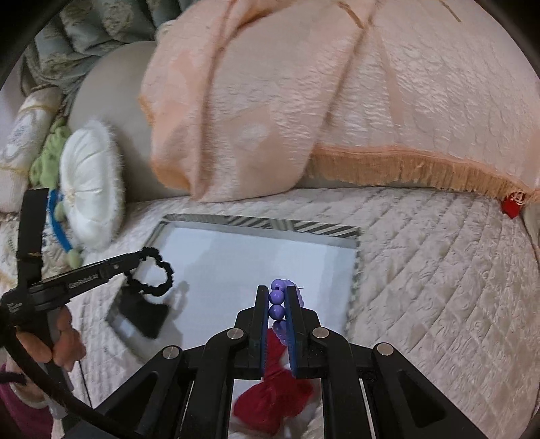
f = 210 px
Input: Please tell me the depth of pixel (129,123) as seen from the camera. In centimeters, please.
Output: That's 35.6cm.
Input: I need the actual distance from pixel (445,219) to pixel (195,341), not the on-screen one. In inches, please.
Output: That's roughly 14.2in.
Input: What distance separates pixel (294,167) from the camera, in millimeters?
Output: 274mm or so.
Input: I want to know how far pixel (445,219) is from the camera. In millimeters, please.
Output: About 209mm from the camera.
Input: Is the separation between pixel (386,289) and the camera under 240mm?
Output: Yep
